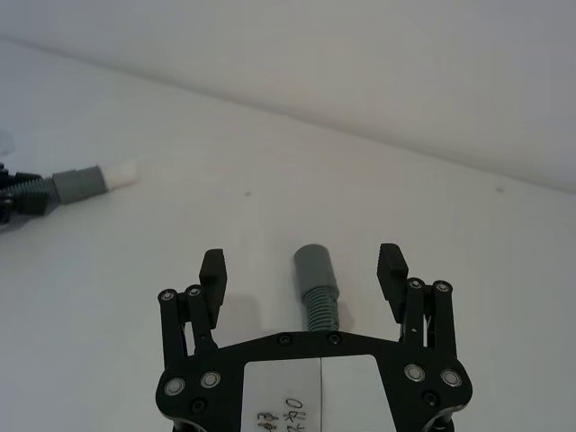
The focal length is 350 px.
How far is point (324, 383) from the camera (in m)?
0.104
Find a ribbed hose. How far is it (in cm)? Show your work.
Location: (320, 303)
Edges: (306, 310), (337, 307)
Size in pixels = √((337 - 306)² + (310 - 307)²) = 31 px
Real size ≈ 2.0 cm
Distance from the camera = focal length · real size / size in pixels = 350 · 2.0 / 31 = 22.6 cm
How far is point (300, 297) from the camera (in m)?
0.264
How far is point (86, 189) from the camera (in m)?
0.308
